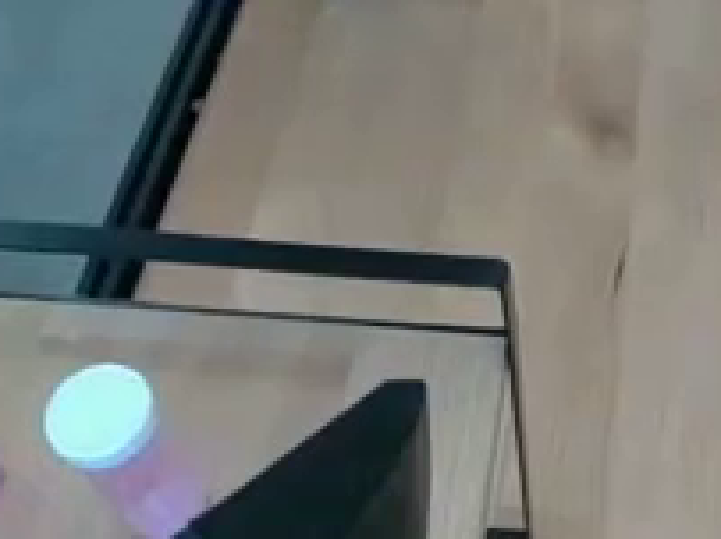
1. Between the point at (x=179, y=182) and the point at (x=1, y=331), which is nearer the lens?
the point at (x=1, y=331)
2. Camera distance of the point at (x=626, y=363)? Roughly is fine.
511 mm
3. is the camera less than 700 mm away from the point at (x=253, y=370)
yep
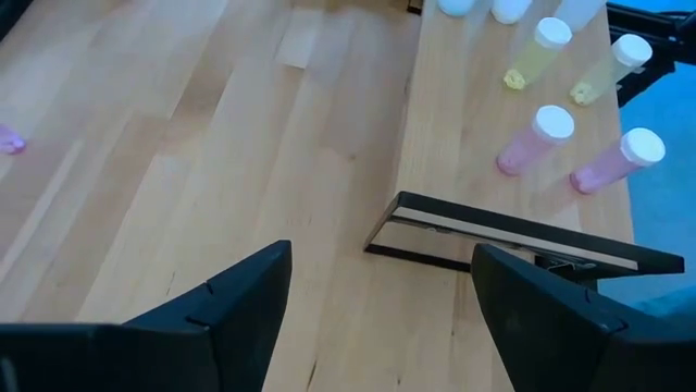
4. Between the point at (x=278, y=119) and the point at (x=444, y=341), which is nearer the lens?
the point at (x=444, y=341)
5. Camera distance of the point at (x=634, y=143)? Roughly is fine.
238 mm
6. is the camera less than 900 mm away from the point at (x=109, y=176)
yep
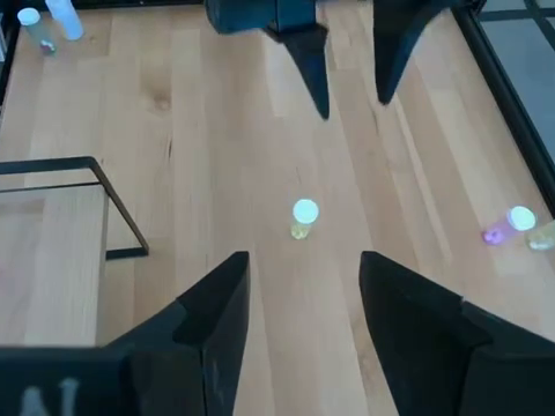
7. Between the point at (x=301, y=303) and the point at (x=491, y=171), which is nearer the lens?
the point at (x=301, y=303)
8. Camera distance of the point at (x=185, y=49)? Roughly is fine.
572 mm
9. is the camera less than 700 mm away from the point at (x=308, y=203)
yep
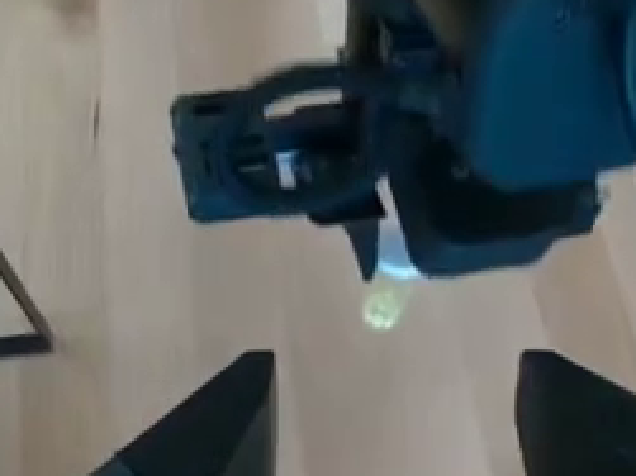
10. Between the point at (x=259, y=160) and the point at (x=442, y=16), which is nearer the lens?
the point at (x=442, y=16)
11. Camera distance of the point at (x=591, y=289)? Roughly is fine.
463 mm
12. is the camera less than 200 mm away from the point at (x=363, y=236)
nope
